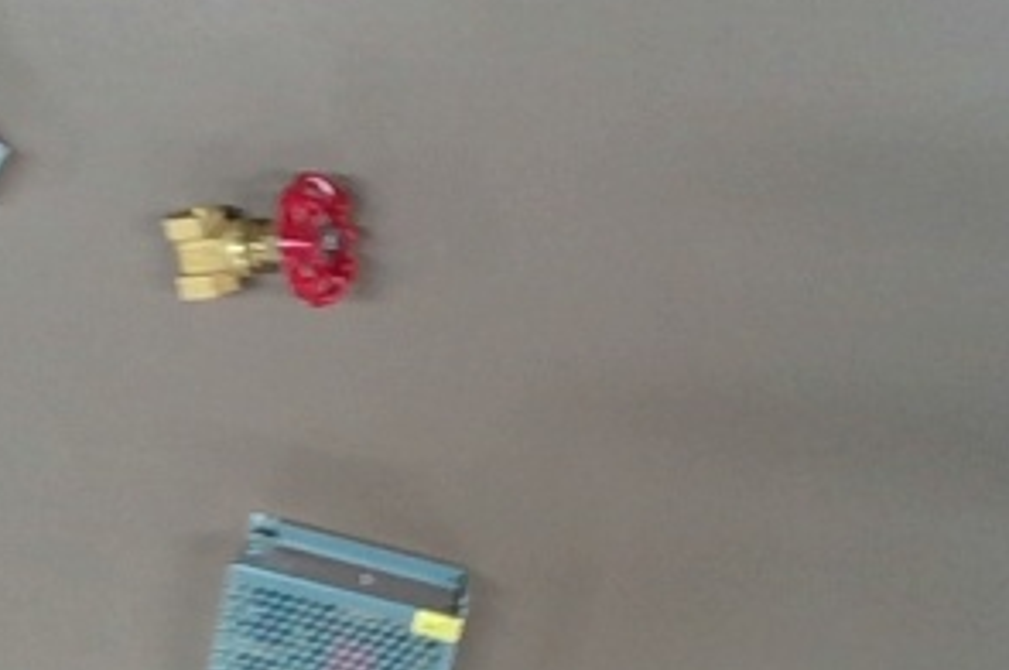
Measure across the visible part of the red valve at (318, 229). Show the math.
True size ≈ 4.9 cm
Endpoints: (318, 176), (318, 305)
Apparent size = 305 - 176 = 129 px
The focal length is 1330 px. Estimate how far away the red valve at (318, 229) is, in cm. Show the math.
Depth = focal length × true size / apparent size = 1330 × 4.9 / 129 = 50.5 cm
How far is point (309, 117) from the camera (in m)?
0.528
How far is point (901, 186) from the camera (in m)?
0.519
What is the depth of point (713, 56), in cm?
51.0
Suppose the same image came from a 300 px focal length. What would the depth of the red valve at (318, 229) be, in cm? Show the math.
Depth = focal length × true size / apparent size = 300 × 4.9 / 129 = 11.4 cm
